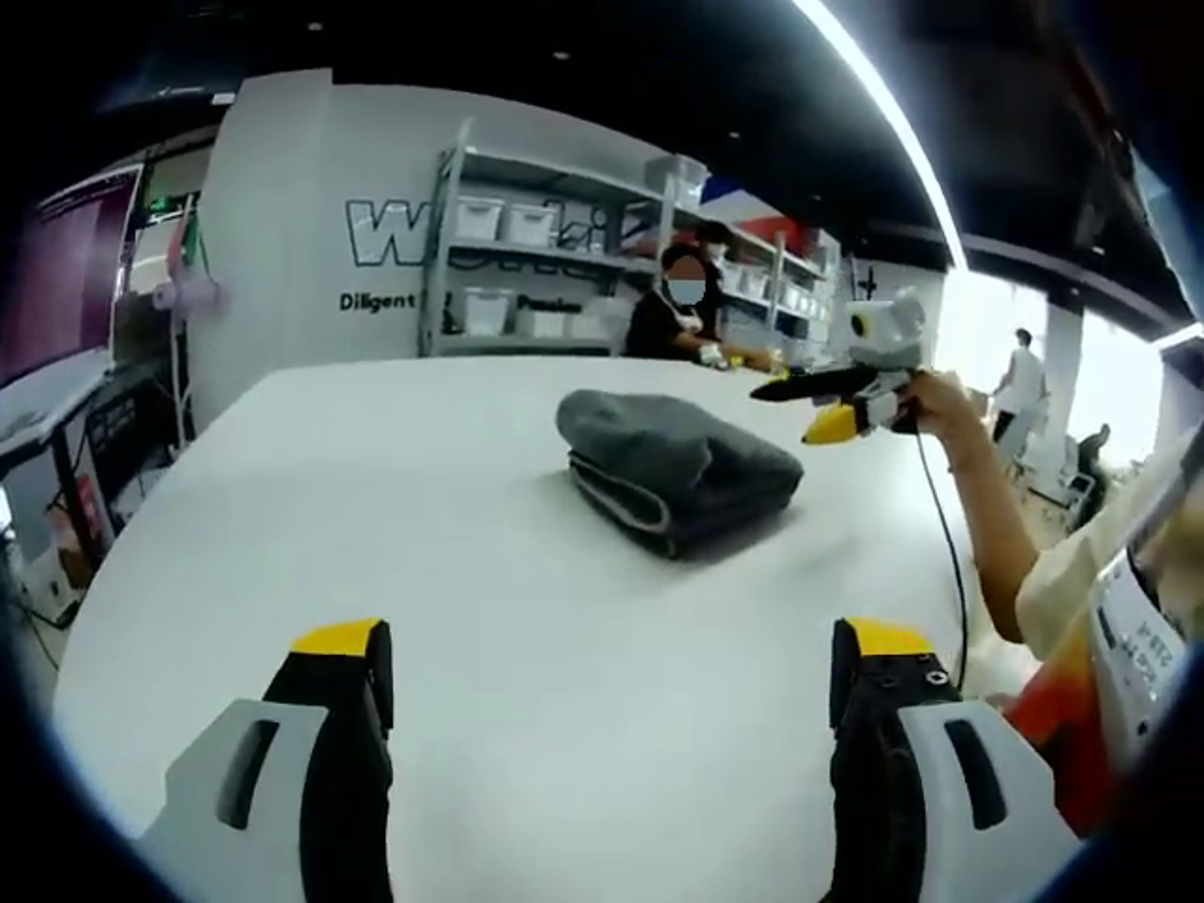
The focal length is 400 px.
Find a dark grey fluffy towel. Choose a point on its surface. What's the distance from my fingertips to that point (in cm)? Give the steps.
Where the fingertips would meet: pixel (601, 604), depth ≈ 12.4 cm
Dark grey fluffy towel: pixel (670, 471), depth ≈ 27.0 cm
Forward = object depth − fingertip depth = 27.0 − 12.4 = 14.6 cm
Right of the fingertips ≈ 4.4 cm
Down from the fingertips ≈ -3.6 cm
Total distance = √(forward² + right² + down²) = √(14.6² + 4.4² + (-3.6)²) = 15.7 cm
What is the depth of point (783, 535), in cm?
31.6
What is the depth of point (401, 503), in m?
0.293
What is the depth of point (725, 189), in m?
3.521
